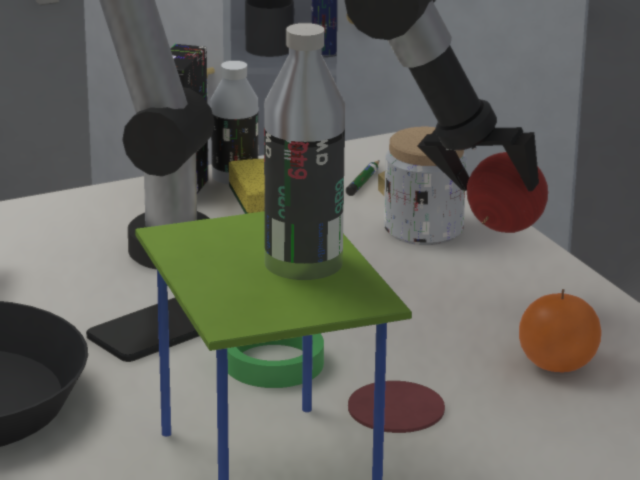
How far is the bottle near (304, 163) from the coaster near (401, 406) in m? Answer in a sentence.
The direct distance between the bottle near (304, 163) and the coaster near (401, 406) works out to 0.34 m.

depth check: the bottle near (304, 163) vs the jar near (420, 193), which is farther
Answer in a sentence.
Of the pair the bottle near (304, 163) and the jar near (420, 193), the one farther out is the jar.

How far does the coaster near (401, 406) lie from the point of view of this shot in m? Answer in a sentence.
Along the camera's viewing axis, the coaster near (401, 406) is 1.76 m out.

